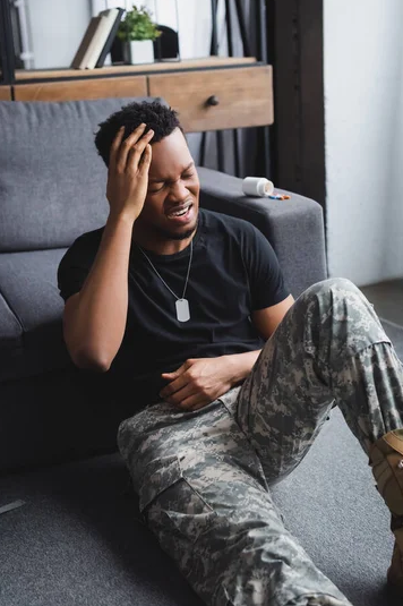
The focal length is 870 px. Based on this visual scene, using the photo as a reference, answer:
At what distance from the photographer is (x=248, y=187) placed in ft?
7.94

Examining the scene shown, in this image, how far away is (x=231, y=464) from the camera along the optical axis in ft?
5.19

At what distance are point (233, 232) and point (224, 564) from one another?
71 centimetres

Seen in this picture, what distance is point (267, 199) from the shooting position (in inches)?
93.6

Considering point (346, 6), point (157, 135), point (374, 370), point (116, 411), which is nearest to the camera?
point (374, 370)

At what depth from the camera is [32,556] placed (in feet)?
5.71

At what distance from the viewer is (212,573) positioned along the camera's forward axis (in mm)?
1437

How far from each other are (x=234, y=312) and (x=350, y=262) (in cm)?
164

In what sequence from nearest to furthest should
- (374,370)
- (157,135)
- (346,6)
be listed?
(374,370)
(157,135)
(346,6)

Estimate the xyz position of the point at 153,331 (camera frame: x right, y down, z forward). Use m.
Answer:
(-0.10, 0.06, 1.76)

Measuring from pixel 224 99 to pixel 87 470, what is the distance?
161 centimetres

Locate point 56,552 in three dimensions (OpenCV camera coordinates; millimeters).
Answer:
(-293, 502, 1749)

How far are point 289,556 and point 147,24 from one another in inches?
87.0

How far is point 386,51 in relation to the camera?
3182 mm

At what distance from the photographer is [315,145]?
128 inches

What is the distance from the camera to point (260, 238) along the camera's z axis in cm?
186

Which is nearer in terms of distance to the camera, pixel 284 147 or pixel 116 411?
pixel 116 411

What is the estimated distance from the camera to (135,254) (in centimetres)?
179

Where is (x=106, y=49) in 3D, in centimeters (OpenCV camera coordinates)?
(-32, -87, 298)

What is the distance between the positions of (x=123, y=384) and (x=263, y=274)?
375 mm

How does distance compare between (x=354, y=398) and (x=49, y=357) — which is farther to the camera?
(x=49, y=357)

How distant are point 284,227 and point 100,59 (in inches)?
43.5

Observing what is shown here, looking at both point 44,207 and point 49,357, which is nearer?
point 49,357
